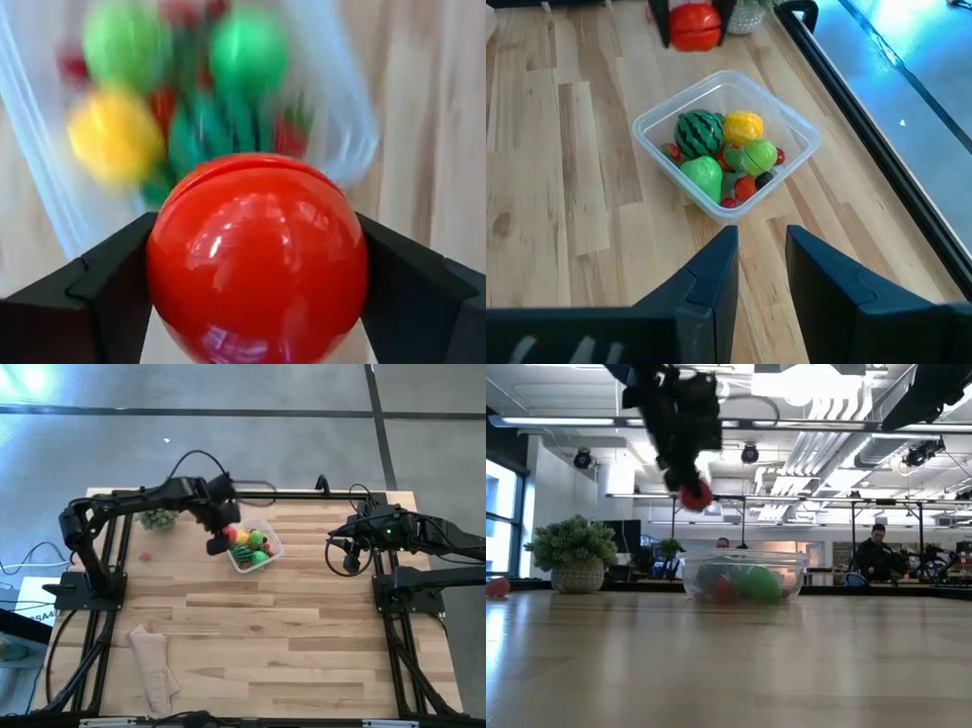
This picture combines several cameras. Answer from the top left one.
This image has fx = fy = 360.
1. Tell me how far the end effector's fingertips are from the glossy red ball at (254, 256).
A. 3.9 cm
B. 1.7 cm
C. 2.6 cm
A
